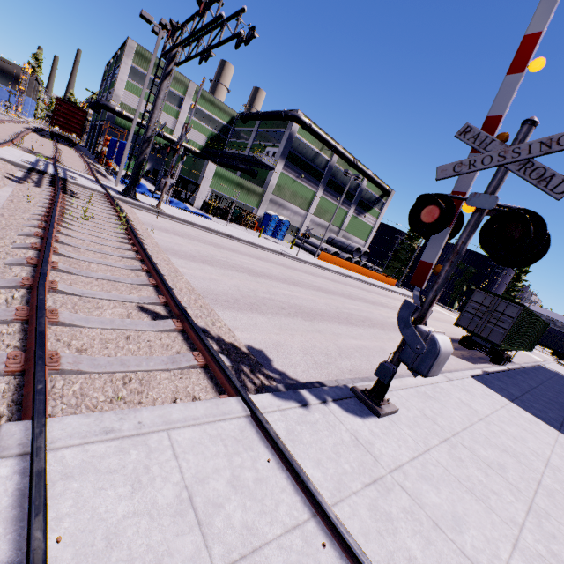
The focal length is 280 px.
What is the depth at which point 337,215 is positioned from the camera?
44625mm

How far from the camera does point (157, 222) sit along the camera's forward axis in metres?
14.4

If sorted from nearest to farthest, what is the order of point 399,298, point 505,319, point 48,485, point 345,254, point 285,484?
point 48,485
point 285,484
point 505,319
point 399,298
point 345,254

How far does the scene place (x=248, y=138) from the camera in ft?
137

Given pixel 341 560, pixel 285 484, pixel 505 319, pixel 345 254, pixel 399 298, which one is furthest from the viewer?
pixel 345 254

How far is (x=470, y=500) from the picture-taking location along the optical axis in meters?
3.76

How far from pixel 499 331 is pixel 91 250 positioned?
17.3 meters

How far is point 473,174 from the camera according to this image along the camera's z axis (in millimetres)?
4652

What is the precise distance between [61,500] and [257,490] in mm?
1536

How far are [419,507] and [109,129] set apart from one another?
45293mm

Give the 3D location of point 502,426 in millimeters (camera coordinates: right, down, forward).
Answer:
(5345, 3510, 6828)

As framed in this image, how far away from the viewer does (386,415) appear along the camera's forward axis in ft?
16.2

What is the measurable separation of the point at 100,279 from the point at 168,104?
43647 millimetres

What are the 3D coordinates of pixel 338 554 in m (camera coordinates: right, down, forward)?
(0.48, 2.32, 2.40)

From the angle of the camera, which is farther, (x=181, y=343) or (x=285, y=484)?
(x=181, y=343)

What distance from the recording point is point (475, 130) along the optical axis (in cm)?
466

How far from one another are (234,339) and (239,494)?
3.43m

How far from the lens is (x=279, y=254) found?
23.2 meters

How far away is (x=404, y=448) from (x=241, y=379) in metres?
2.68

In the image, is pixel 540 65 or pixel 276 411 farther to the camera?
pixel 540 65

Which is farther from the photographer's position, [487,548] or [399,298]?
[399,298]

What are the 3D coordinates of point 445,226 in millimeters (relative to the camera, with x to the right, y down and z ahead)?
(2679, -917, 4621)

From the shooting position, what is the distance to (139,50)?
35.5 metres
